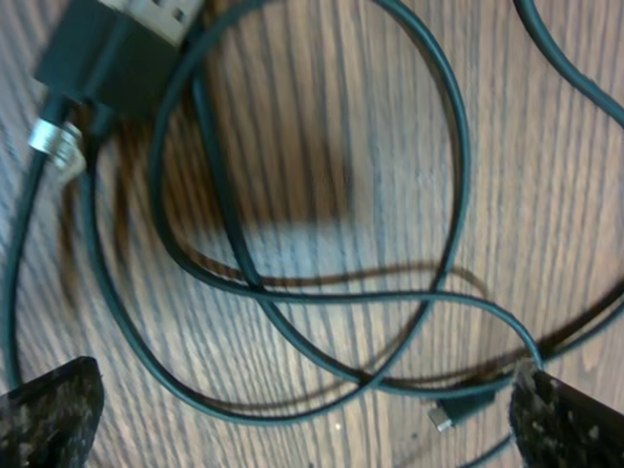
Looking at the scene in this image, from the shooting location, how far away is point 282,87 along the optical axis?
113 millimetres

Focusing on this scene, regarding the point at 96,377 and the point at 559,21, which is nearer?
the point at 96,377

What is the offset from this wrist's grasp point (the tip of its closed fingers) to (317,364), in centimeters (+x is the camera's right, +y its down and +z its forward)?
(0.3, 1.3, 5.8)

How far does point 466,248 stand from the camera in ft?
0.517

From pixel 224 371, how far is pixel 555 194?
0.140 m

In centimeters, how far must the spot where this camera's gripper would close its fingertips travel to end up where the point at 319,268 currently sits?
4.9

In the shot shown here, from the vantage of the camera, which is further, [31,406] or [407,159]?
[407,159]

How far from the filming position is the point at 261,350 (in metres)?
0.143

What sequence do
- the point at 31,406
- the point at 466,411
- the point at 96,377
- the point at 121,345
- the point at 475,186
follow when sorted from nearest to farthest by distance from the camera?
the point at 31,406 < the point at 96,377 < the point at 121,345 < the point at 475,186 < the point at 466,411

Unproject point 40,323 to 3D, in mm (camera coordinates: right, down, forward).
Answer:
(-74, 24, 114)

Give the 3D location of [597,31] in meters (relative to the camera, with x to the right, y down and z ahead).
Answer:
(0.096, -0.068, 0.141)

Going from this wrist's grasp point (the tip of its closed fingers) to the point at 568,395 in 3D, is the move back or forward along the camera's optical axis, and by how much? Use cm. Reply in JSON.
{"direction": "back", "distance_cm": 1.9}

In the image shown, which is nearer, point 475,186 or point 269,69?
point 269,69

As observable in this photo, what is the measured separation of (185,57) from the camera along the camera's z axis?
0.100 meters

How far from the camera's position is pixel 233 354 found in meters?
0.140

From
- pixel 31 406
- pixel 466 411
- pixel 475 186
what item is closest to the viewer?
pixel 31 406

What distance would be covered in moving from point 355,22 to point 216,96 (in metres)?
0.042

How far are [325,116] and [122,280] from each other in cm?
7.3

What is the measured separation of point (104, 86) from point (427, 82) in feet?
0.290

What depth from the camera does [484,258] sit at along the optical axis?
16.3 cm

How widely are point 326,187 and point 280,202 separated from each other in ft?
0.049

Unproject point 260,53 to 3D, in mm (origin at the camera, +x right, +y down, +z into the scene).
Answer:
(-13, -46, 108)

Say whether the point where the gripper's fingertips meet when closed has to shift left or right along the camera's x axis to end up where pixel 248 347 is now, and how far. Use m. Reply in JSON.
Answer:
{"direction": "left", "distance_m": 0.020}

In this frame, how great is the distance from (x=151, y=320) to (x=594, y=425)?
0.110 meters

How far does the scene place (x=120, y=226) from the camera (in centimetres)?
11.1

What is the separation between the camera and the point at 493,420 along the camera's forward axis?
20.8 centimetres

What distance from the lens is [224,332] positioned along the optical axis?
0.135 m
